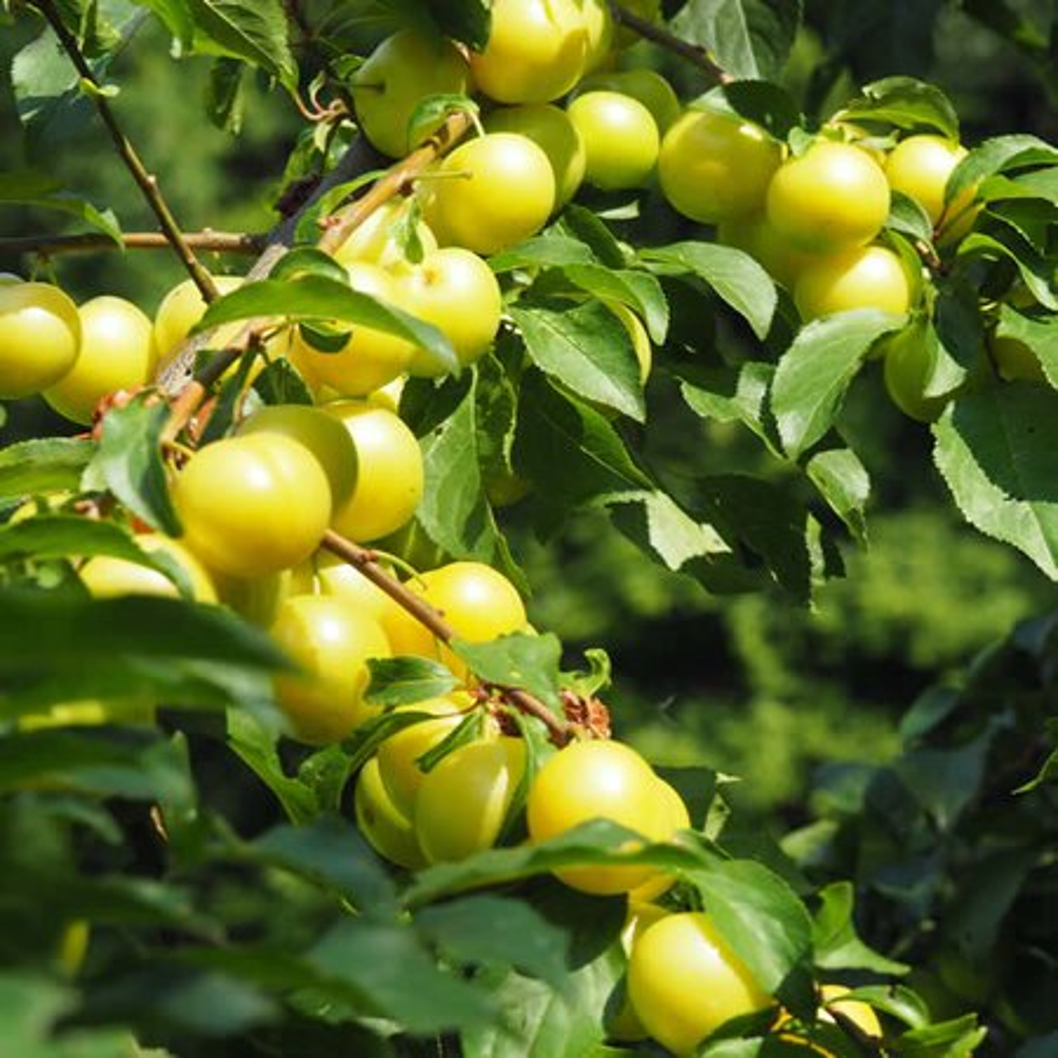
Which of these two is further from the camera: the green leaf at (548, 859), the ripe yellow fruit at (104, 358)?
the ripe yellow fruit
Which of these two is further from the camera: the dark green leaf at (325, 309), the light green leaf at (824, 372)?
the light green leaf
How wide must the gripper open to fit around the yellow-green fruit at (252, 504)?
about 27 millimetres
